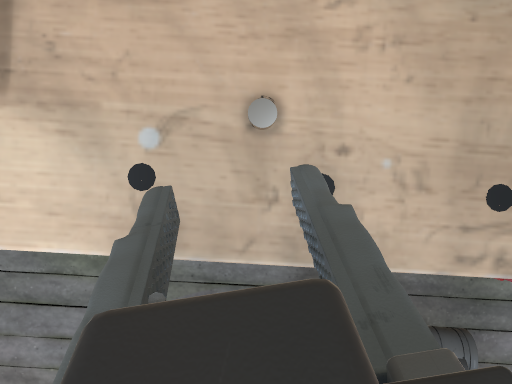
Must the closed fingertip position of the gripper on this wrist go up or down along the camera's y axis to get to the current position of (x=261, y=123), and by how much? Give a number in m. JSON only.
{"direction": "up", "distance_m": 0.044}

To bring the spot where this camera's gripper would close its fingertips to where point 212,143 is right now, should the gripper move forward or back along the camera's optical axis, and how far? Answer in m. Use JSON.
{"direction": "forward", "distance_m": 0.107}

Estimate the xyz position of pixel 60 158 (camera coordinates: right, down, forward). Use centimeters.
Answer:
(-13.1, -2.2, 27.6)

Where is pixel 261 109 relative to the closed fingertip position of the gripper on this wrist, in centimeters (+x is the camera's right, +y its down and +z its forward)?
(1.2, -5.3, 9.2)

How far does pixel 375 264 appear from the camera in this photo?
0.102 metres

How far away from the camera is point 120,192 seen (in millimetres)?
277

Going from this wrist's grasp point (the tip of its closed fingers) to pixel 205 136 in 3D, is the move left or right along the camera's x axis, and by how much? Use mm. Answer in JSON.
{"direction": "left", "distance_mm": 25}

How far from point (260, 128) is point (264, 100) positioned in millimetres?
18

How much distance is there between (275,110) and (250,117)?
1.6 cm

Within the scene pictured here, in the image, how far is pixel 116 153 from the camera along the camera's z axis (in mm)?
276

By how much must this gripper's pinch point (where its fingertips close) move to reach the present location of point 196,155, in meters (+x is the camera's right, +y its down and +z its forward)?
(-0.031, -0.025, 0.108)

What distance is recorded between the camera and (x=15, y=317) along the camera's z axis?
3.837 ft

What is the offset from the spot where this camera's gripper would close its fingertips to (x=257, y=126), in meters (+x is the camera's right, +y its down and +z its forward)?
(0.010, -0.042, 0.093)

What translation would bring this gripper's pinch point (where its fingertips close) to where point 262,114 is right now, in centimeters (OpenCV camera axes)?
(1.3, -5.0, 9.3)

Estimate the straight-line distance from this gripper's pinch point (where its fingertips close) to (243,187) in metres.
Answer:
0.108

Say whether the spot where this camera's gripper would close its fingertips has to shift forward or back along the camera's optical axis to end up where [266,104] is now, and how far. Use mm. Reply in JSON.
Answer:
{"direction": "forward", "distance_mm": 92}

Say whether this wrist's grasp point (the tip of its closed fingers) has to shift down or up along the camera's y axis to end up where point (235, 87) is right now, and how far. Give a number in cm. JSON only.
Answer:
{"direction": "up", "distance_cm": 7.0}

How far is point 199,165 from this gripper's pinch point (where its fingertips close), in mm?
113

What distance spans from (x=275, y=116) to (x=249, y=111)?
0.017 meters

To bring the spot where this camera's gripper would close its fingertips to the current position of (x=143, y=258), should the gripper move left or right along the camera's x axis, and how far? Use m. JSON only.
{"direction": "left", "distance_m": 0.023}
